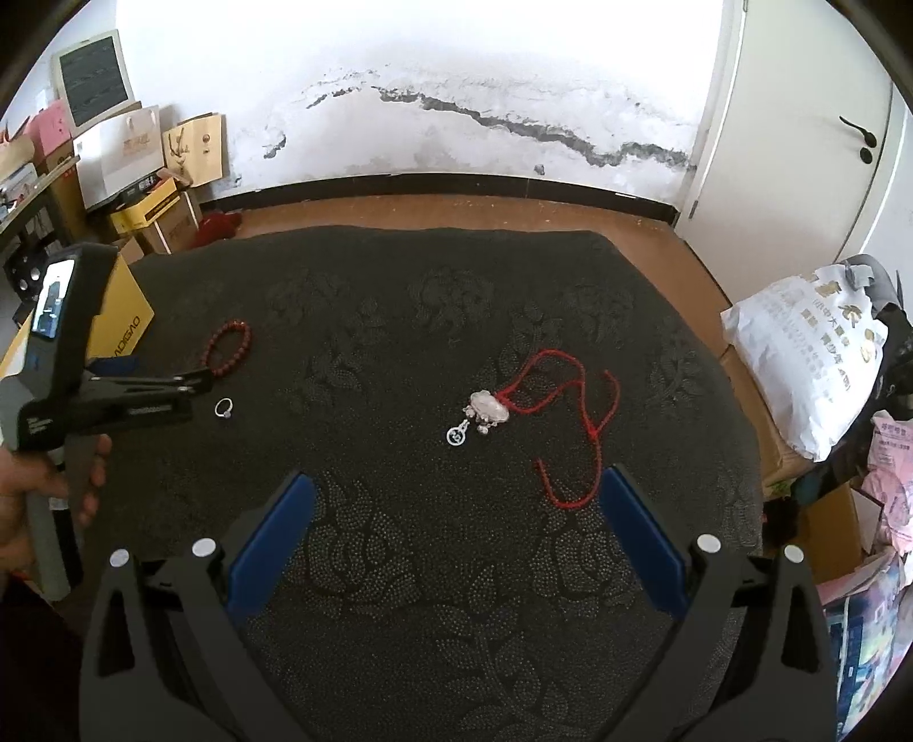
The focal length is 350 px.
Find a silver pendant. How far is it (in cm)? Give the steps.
Pixel: (483, 408)
Opposite edges: (445, 436), (498, 401)
Apparent size = sqrt((498 - 445)^2 + (436 - 401)^2) = 64 px
Actual size ≈ 4.9 cm
Distance = focal length * actual size / apparent size = 350 * 4.9 / 64 = 26.8 cm
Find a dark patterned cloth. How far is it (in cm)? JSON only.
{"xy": [439, 601], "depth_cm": 18.4}
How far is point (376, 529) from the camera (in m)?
0.211
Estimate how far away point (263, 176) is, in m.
1.308
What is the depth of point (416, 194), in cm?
145.9
